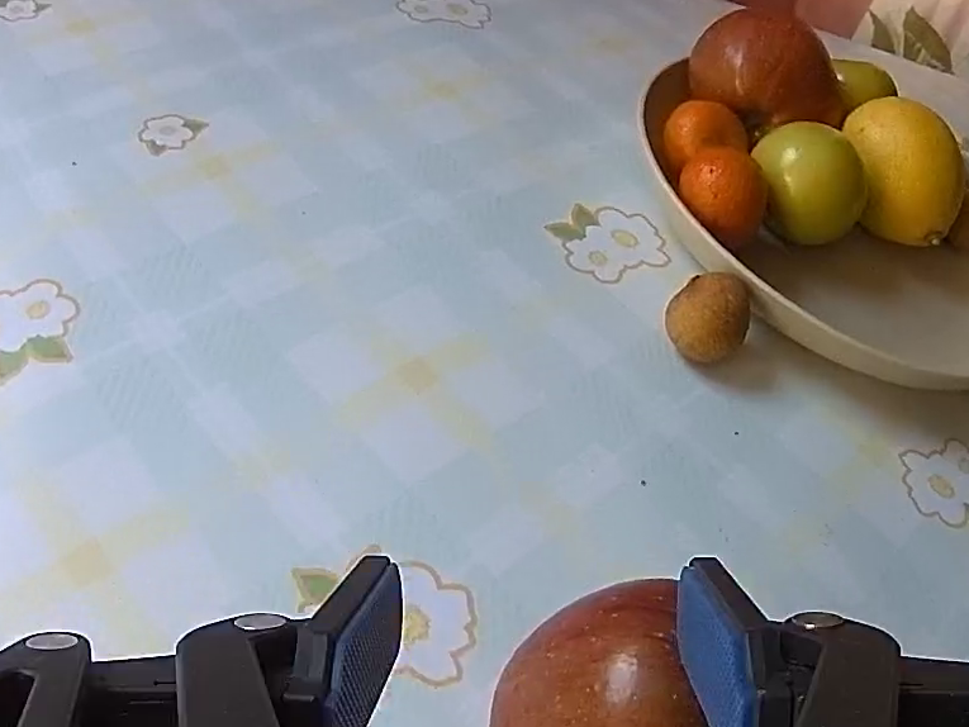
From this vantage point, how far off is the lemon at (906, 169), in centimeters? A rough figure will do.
35 centimeters
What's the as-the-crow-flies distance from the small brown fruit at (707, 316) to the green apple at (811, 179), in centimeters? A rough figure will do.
8 centimeters
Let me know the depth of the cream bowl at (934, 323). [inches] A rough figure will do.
14 inches
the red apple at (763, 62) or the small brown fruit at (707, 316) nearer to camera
the small brown fruit
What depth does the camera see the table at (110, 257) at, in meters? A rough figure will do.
0.27 meters
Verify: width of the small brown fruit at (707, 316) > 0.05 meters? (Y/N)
N
